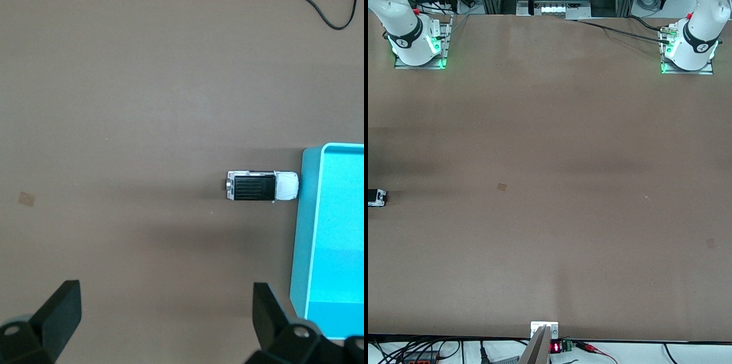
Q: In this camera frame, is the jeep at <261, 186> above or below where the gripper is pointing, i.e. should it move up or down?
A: up
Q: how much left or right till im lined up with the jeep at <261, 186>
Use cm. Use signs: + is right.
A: 13.7
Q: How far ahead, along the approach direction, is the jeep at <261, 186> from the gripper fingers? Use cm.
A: 33.9
